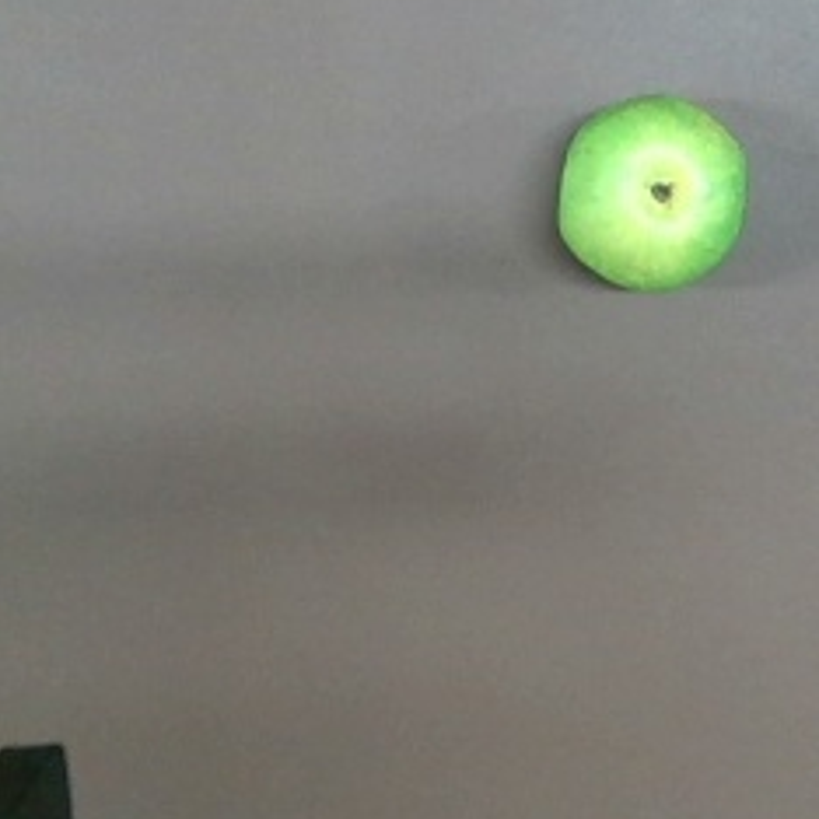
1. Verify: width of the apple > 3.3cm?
yes
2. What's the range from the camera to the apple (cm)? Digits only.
52.8
